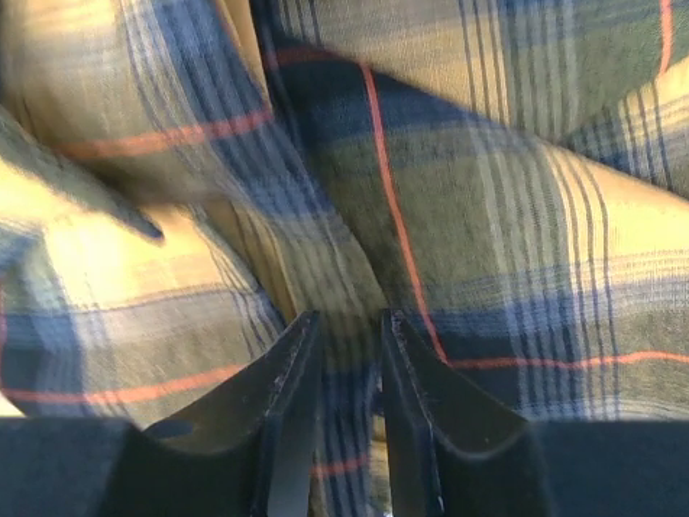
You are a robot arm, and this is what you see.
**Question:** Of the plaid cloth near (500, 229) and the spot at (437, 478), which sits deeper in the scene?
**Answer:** The more distant is the plaid cloth near (500, 229).

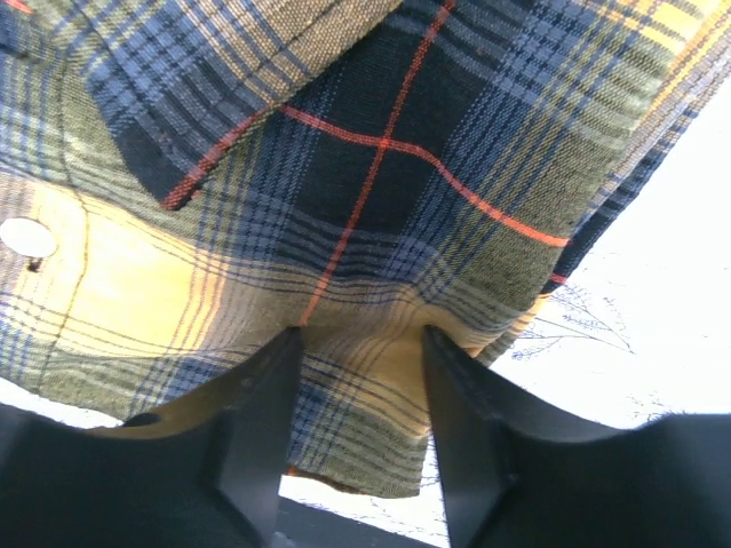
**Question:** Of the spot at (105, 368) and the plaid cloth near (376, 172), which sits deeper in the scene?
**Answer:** The more distant is the spot at (105, 368).

